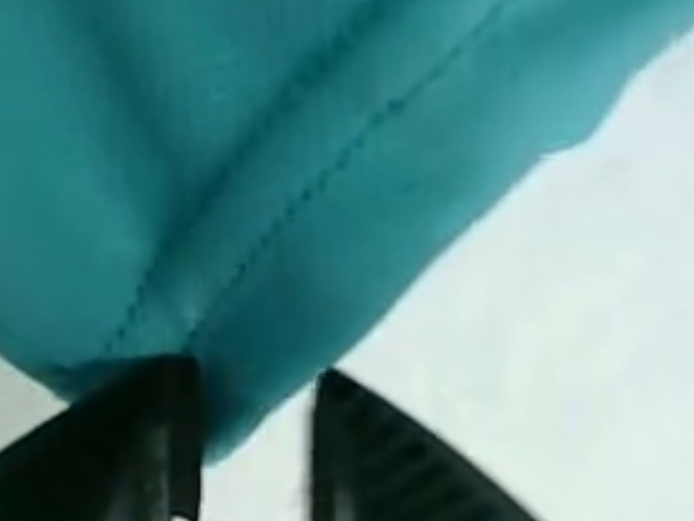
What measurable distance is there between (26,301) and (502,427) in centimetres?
6.1

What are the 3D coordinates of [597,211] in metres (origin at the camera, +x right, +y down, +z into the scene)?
(0.029, -0.006, 0.135)

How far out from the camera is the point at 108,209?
0.425 feet

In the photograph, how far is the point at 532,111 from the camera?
0.415ft

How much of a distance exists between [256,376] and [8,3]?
2.02 inches

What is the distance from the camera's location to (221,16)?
0.12 metres

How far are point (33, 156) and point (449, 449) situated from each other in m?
0.06

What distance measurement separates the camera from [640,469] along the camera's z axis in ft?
0.49

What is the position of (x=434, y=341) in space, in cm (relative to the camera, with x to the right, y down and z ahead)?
(1.1, 1.0, 14.0)

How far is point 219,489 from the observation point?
5.74 inches

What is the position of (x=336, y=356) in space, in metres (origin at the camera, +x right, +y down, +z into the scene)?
(-0.001, 0.012, 0.135)

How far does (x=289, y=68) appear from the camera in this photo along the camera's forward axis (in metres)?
0.12

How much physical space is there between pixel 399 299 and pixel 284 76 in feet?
0.10

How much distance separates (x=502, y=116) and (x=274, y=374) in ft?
0.13

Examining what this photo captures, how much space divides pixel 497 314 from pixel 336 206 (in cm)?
2.6

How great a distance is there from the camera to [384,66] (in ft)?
0.41

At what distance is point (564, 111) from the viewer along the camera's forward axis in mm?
128

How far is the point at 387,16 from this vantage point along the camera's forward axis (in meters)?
0.12
